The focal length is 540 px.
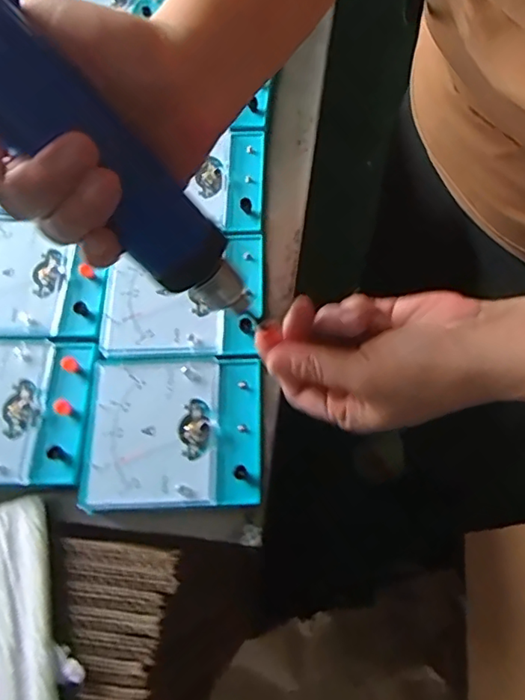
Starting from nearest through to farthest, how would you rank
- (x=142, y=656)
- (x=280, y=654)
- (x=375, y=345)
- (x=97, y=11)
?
(x=97, y=11)
(x=375, y=345)
(x=142, y=656)
(x=280, y=654)

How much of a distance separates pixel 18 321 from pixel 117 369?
87 mm

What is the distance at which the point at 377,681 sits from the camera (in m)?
0.74

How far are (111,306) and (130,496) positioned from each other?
0.13 meters

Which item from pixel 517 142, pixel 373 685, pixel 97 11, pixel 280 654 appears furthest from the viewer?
pixel 280 654

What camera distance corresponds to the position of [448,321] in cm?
27.1

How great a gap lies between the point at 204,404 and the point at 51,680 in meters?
0.18

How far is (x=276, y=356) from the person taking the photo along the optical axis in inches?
11.74

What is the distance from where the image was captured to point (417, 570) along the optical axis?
33.23 inches

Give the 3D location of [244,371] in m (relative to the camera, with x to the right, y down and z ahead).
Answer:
(-0.012, 0.014, 0.387)

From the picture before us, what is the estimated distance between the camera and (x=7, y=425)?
387mm

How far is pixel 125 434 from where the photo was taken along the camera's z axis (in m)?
0.38

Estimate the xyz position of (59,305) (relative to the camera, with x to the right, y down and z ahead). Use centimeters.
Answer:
(-14.8, -3.5, 41.6)

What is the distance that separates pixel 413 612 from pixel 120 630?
0.56 m

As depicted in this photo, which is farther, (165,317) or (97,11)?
(165,317)

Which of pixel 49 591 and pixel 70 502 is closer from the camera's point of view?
pixel 49 591

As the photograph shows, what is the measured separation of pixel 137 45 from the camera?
224 millimetres

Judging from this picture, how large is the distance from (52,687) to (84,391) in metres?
0.17

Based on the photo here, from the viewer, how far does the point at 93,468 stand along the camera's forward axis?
0.37 metres

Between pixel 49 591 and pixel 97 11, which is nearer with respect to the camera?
pixel 97 11

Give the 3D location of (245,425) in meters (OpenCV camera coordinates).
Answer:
(-0.010, 0.050, 0.376)

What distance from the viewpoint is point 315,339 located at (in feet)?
0.96

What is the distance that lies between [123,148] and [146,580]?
0.27m
